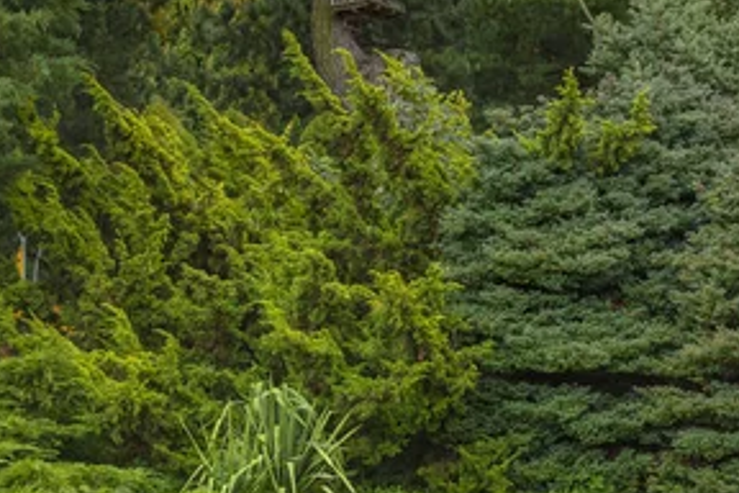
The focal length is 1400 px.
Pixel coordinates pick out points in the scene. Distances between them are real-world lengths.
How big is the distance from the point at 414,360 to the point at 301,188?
1316mm

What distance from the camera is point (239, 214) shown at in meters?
7.73

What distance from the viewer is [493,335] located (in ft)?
21.7

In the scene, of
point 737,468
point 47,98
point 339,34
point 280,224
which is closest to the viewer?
point 737,468

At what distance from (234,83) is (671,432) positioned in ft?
27.1

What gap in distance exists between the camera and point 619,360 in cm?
638

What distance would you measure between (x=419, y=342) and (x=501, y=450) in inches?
25.0

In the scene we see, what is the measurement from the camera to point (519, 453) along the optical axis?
21.5 feet

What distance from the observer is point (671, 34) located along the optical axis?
293 inches

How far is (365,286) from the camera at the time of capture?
702 cm

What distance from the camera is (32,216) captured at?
8.10 m

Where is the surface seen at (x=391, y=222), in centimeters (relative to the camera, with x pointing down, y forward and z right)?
(-13, 727, 11)

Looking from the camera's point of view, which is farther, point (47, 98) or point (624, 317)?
point (47, 98)

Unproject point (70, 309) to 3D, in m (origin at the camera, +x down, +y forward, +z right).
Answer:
(0.35, 8.14, -1.68)

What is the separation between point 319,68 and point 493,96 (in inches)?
111

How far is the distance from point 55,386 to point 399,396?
186 cm

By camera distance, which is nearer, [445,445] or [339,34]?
[445,445]

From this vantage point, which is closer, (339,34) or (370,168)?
(370,168)

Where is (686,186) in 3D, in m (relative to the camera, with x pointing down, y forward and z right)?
(-0.29, 6.78, 1.55)

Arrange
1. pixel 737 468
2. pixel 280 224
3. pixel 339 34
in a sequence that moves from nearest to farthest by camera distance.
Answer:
pixel 737 468 < pixel 280 224 < pixel 339 34

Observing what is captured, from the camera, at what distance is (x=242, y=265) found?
753 centimetres

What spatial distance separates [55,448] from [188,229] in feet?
5.00

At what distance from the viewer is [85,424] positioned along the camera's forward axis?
708 centimetres
